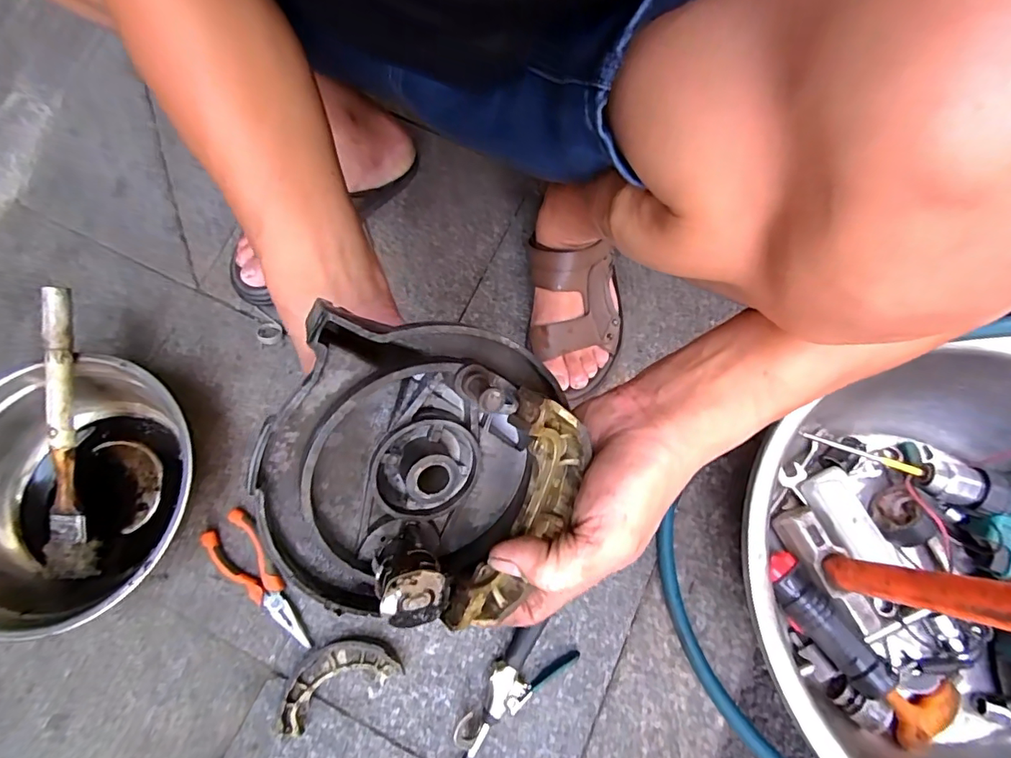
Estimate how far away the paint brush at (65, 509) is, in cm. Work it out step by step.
Opposite edges: (69, 290), (71, 579)
Actual span across the view ≈ 27.9 cm
Span in the image = √((71 - 69)² + (579 - 290)²) = 289 px
Focal length ≈ 500 px
Distance from the camera = focal length · actual span / span in the image = 500 · 27.9 / 289 = 48.3 cm
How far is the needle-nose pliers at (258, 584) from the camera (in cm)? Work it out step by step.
Opposite edges: (228, 511), (309, 648)
Actual span across the view ≈ 16.0 cm
Span in the image = √((309 - 228)² + (648 - 511)²) = 159 px
Distance from the camera = focal length · actual span / span in the image = 500 · 16.0 / 159 = 50.3 cm
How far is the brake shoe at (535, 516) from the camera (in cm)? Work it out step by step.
Opposite edges: (559, 403), (482, 626)
Actual span across the view ≈ 11.6 cm
Span in the image = √((559 - 482)² + (626 - 403)²) = 236 px
Distance from the camera = focal length · actual span / span in the image = 500 · 11.6 / 236 = 24.6 cm
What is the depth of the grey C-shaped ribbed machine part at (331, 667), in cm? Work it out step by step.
Opposite edges: (277, 727), (395, 654)
Actual span across the view ≈ 13.2 cm
Span in the image = √((395 - 277)² + (727 - 654)²) = 139 px
Distance from the camera = focal length · actual span / span in the image = 500 · 13.2 / 139 = 47.5 cm
